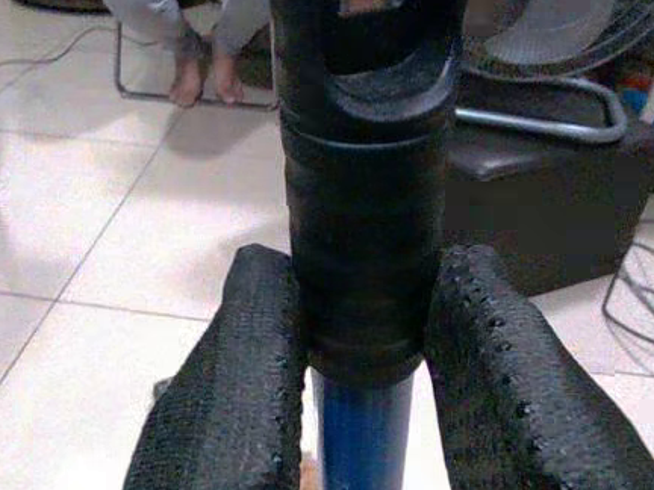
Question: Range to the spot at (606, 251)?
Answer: Somewhere near 111.6 cm.

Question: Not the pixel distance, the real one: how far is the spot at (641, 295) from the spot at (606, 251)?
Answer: Approximately 10.7 cm.

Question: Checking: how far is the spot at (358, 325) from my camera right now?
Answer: Its depth is about 9.2 cm.

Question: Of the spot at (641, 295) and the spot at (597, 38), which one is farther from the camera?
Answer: The spot at (641, 295) is the more distant one.

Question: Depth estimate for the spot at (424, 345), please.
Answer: Its depth is about 9.8 cm.

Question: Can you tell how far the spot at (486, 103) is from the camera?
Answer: About 101.5 cm from the camera.

